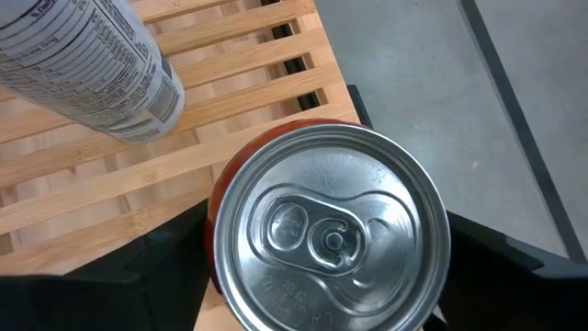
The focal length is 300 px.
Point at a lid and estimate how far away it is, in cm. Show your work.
Pixel: (332, 233)
Endpoints: (217, 227), (447, 227)
Apparent size = 447 - 217 = 230 px
Physical size: about 5.4 cm
Depth = focal length * physical size / apparent size = 300 * 5.4 / 230 = 7.0 cm
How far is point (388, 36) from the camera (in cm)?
133.2
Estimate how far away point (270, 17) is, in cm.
21.1
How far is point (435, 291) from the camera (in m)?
0.068
